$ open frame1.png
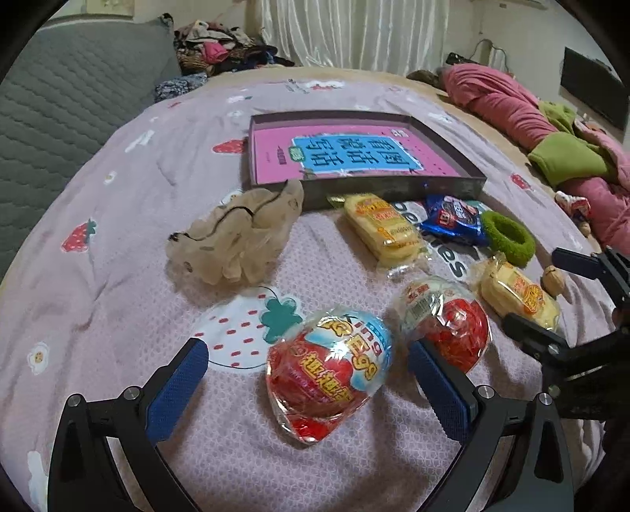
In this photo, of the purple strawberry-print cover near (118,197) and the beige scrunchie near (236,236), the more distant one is the purple strawberry-print cover.
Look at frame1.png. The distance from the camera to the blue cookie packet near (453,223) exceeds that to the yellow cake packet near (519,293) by 6 cm.
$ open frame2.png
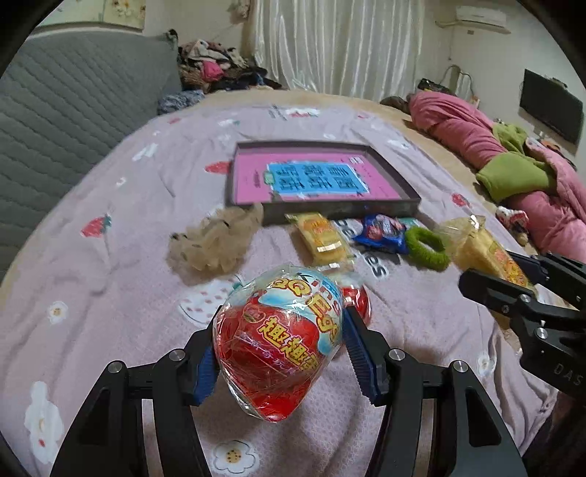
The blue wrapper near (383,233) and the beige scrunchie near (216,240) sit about 19 cm from each other.
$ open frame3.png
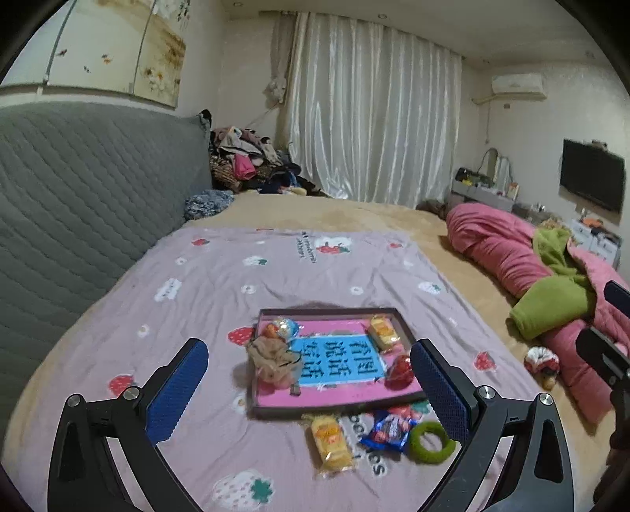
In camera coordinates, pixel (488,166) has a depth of 255 cm.
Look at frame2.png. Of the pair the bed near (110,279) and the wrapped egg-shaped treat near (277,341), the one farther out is the bed.
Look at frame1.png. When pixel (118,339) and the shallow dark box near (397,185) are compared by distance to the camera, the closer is pixel (118,339).
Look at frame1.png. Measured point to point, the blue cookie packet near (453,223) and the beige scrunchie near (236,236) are 19 cm apart.
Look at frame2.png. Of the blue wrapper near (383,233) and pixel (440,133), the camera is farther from pixel (440,133).
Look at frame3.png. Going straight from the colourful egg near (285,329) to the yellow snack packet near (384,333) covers 19 cm.
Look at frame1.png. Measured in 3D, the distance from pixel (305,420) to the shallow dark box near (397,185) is 23 cm.
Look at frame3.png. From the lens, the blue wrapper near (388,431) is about 27 cm away.
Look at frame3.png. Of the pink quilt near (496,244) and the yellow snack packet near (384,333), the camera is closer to the yellow snack packet.
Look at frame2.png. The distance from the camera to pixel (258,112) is 70 cm.
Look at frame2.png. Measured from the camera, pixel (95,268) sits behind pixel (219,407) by 7 cm.
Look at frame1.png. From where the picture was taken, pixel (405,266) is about 18 cm away.
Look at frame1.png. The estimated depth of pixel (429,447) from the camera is 10 cm.
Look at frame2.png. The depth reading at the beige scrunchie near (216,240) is 21 cm.
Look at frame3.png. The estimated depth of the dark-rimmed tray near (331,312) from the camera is 51 cm.
